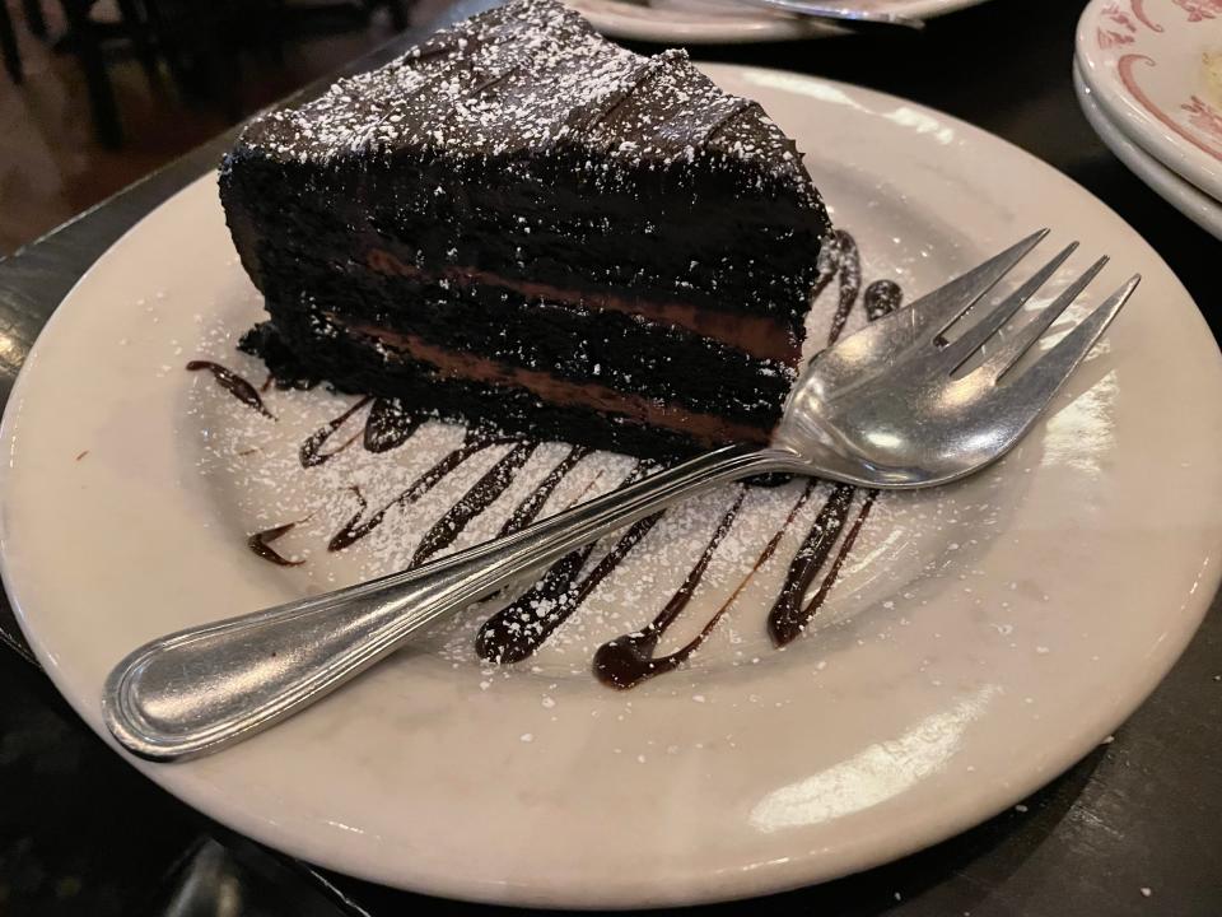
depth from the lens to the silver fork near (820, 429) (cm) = 22
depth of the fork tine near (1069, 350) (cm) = 21
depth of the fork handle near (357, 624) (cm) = 18
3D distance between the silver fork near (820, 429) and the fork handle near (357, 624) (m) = 0.09
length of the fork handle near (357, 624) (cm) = 10
